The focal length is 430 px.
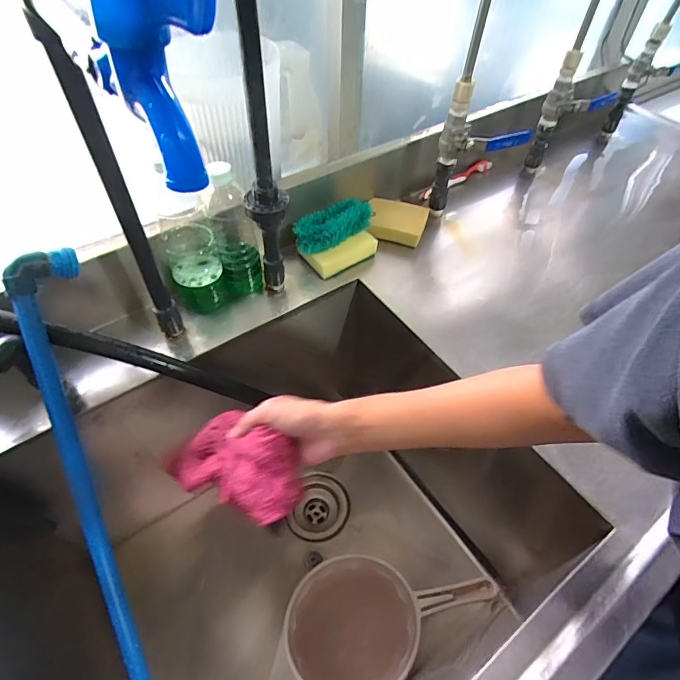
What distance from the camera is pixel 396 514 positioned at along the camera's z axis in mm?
766

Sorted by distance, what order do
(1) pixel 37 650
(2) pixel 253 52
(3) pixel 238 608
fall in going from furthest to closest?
(3) pixel 238 608 → (1) pixel 37 650 → (2) pixel 253 52

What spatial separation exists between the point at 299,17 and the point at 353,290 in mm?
362

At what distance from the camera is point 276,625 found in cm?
66.2

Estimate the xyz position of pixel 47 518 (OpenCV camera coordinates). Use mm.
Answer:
(-370, 225, 546)

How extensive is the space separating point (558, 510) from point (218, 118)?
73.2 centimetres

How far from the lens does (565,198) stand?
39.73 inches

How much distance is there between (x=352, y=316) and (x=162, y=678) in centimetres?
58.2

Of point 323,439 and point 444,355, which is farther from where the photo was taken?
point 444,355

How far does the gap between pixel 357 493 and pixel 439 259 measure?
434 mm

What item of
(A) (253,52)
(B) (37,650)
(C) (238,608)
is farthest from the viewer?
(C) (238,608)

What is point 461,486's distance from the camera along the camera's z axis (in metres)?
0.727

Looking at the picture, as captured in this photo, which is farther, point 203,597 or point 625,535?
point 203,597

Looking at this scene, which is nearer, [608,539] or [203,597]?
[608,539]

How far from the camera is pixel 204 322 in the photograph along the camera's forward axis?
58.7 cm

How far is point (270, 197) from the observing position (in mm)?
494

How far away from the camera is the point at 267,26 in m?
0.602

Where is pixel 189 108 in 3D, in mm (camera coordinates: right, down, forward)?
(-175, -268, 501)

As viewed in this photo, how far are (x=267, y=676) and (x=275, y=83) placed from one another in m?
0.820

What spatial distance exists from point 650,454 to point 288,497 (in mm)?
298

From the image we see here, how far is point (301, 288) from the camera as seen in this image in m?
0.621

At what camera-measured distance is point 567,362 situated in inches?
13.53

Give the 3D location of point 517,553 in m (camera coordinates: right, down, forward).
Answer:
(0.280, 0.337, 0.683)
